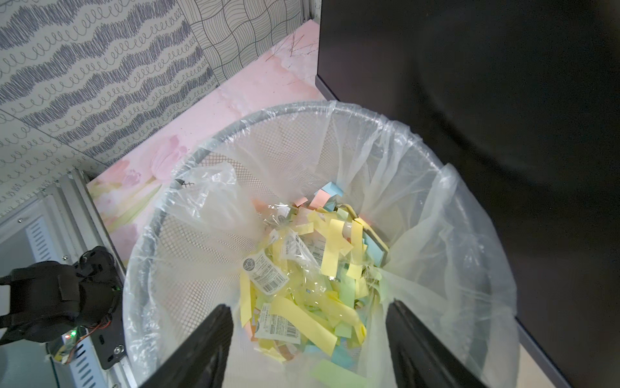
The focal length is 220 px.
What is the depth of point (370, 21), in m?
0.172
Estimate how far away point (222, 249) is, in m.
0.241
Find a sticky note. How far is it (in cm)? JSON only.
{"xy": [332, 375], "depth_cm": 17.7}
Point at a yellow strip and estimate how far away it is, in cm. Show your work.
Pixel: (285, 309)
Endpoints: (272, 301), (334, 346)
Span in the image = √((334 − 272)² + (346 − 301)²) = 77 px
Real span ≈ 8.2 cm
Distance from the camera = focal length × real span ÷ span in the image = 220 × 8.2 ÷ 77 = 23.4 cm
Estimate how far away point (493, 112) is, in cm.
12.8
